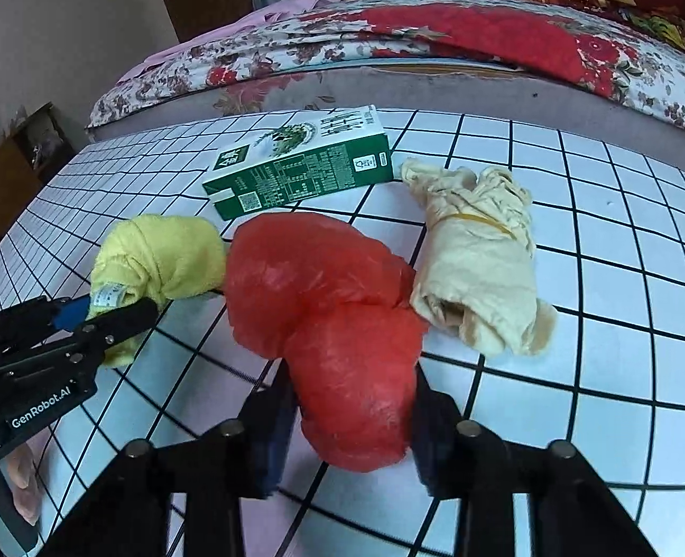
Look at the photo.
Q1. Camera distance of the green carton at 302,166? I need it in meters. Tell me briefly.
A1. 0.202 metres from the camera.

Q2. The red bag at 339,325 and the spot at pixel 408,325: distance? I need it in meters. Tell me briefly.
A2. About 0.023 metres, straight-line.

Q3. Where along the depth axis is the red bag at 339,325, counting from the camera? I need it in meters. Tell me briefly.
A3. Somewhere near 0.096 metres.

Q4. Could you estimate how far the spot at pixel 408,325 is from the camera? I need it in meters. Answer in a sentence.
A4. Its depth is about 0.101 metres.

